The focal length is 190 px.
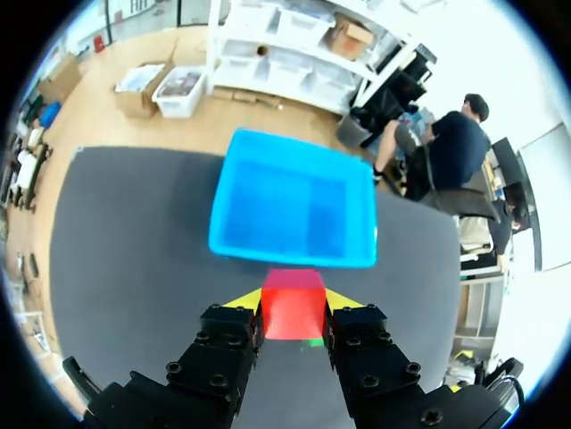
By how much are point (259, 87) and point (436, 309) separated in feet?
4.947

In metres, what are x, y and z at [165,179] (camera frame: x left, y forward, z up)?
(0.209, 0.251, 0.065)

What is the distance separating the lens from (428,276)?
391 millimetres

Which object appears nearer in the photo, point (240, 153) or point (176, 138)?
point (240, 153)

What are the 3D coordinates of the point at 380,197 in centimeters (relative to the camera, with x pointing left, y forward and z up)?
(-19.3, 38.5, 4.6)

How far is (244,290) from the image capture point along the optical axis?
25.5 centimetres

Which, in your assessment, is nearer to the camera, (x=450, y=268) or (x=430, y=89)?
(x=450, y=268)

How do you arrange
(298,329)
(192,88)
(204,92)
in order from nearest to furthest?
1. (298,329)
2. (192,88)
3. (204,92)

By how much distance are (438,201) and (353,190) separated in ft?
2.758

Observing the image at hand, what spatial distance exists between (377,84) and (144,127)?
1632 millimetres

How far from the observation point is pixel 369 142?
1.342 metres

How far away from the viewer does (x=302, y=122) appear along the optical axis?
1.303 metres

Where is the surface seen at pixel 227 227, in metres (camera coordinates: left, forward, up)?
(0.097, 0.268, -0.013)

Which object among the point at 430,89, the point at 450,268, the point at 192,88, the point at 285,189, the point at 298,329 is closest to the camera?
the point at 298,329

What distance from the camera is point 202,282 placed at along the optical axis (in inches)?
9.38

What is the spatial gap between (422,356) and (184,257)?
0.633 m

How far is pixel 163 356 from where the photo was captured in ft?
0.592

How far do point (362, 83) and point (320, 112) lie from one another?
0.450 meters

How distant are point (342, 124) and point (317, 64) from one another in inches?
20.33

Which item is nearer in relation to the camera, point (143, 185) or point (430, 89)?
point (143, 185)

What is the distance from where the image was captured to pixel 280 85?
3.505ft

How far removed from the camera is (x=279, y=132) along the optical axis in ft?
3.975

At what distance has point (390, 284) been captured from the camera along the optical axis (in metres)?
0.342
